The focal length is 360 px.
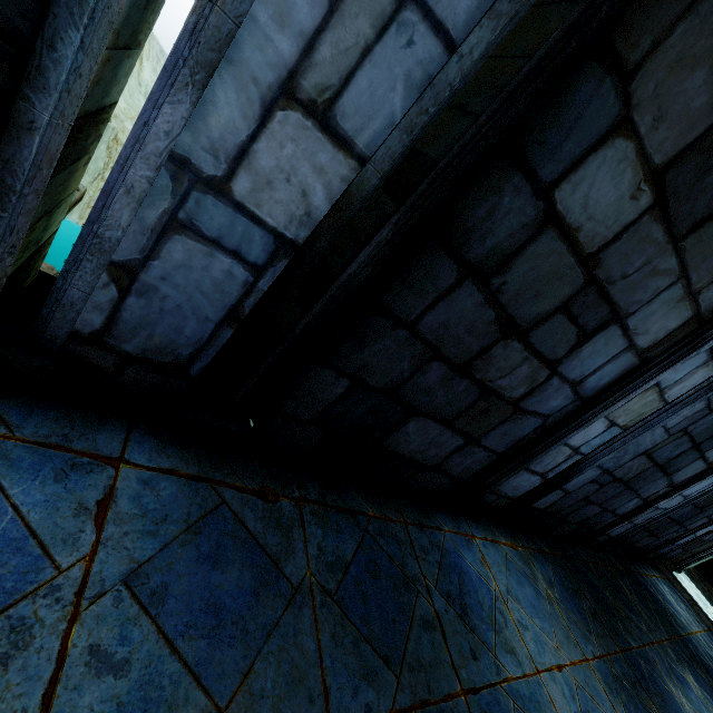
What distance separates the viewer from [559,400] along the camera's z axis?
116 inches

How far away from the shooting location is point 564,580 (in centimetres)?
436

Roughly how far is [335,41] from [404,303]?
1110 mm

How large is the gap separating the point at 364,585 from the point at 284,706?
800mm

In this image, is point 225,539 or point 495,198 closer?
point 495,198

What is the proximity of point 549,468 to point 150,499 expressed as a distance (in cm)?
367

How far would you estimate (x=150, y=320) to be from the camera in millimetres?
1640

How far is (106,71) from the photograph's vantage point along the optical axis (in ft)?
3.96

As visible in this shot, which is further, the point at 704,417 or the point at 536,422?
the point at 704,417

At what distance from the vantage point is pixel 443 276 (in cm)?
187

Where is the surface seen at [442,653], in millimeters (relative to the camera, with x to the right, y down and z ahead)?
(544, 1869, 2244)

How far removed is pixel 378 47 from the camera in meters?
1.21

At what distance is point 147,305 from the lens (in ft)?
5.22

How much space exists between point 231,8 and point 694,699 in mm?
8129

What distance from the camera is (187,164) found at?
1.29 metres

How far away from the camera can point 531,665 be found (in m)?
2.78

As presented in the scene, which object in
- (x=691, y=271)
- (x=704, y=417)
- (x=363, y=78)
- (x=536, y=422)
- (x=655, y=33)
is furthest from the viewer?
(x=704, y=417)

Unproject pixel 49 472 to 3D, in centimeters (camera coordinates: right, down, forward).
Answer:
(-126, 48, 146)

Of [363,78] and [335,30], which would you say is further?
[363,78]

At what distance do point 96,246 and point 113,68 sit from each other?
62 centimetres

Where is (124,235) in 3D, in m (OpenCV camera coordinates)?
(-0.90, -0.47, 1.38)

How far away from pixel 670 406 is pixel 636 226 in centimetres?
242

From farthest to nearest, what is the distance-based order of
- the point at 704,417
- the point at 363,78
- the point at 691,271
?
the point at 704,417
the point at 691,271
the point at 363,78
